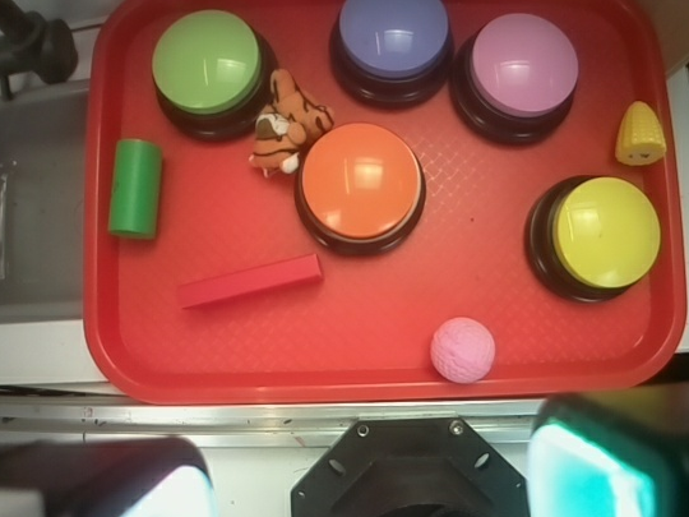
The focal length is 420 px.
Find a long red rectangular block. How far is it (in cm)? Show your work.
Position in the image: (249, 281)
Edges: (179, 297), (320, 266)
Apparent span = sqrt((320 - 179)^2 + (297 - 266)^2) = 144 px
Actual span: about 8.9 cm
Depth = focal length * actual span / apparent span = 420 * 8.9 / 144 = 26.0 cm
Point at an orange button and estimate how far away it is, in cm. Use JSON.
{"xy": [361, 181], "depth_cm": 25.4}
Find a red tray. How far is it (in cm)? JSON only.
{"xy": [371, 345], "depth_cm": 28.5}
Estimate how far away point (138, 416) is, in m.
0.273
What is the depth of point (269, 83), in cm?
27.1
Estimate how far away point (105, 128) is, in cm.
27.6
